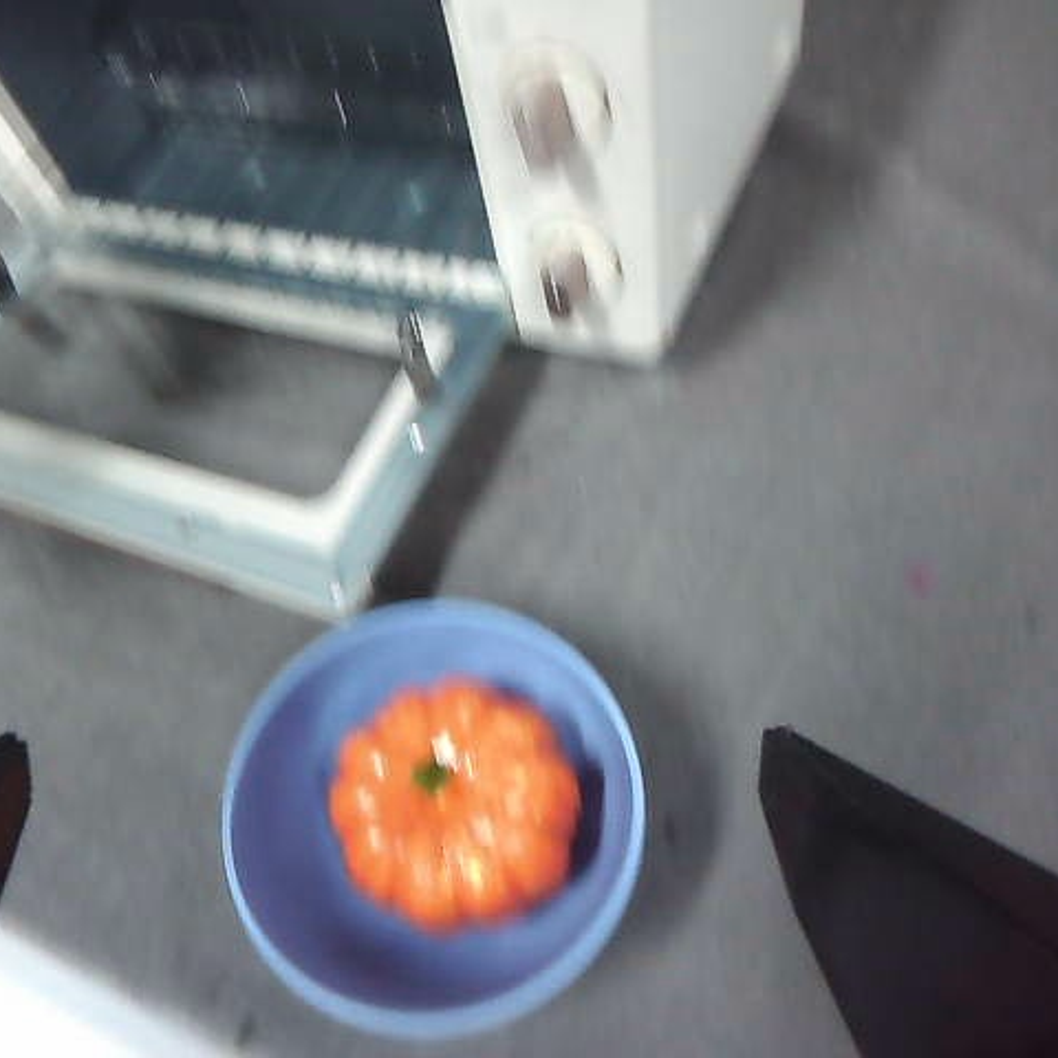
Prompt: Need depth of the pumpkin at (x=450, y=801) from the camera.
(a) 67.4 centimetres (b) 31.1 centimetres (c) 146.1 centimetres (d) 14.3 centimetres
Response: (b)

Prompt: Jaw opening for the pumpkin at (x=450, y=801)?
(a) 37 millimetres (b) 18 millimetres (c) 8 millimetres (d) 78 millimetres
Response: (d)

